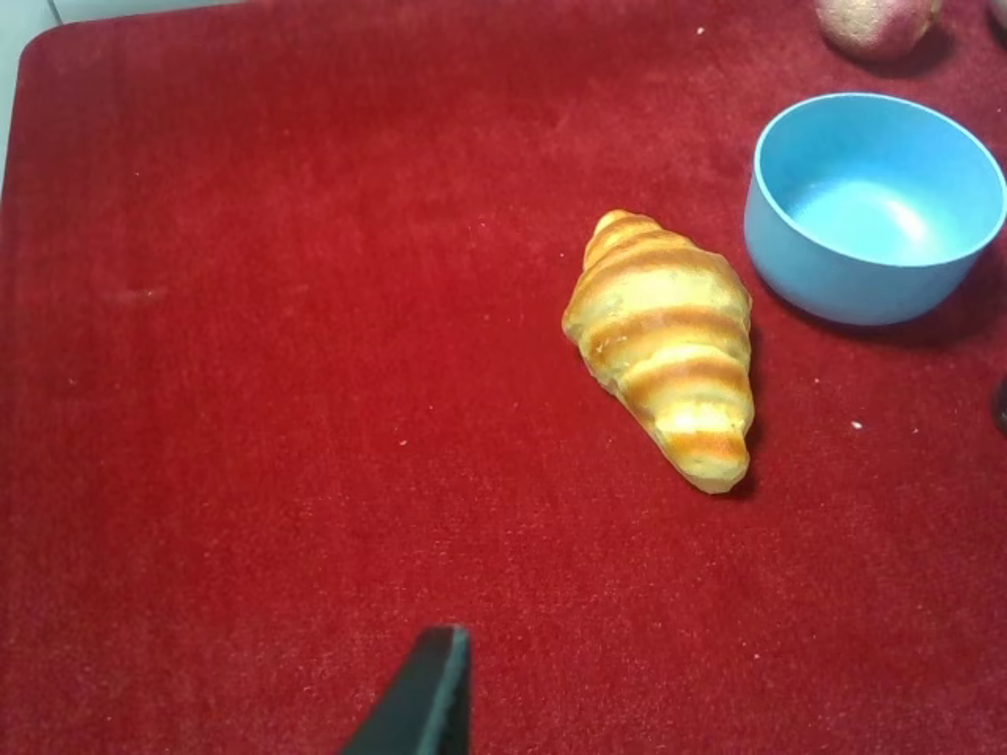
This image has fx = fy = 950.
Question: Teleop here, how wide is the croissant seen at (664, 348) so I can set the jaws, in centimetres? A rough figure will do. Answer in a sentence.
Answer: The croissant seen at (664, 348) is approximately 7cm in width.

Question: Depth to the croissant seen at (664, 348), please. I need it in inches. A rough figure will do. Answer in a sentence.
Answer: The croissant seen at (664, 348) has a depth from the camera of 15in.

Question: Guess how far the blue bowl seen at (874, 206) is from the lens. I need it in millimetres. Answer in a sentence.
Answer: From where the picture was taken, the blue bowl seen at (874, 206) is about 460mm away.

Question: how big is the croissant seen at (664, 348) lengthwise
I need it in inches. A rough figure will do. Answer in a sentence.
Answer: The estimated length of the croissant seen at (664, 348) is 4in.

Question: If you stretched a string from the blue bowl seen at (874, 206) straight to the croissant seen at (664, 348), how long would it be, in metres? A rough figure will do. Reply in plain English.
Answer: Straight-line distance, the blue bowl seen at (874, 206) to the croissant seen at (664, 348): 0.16m.

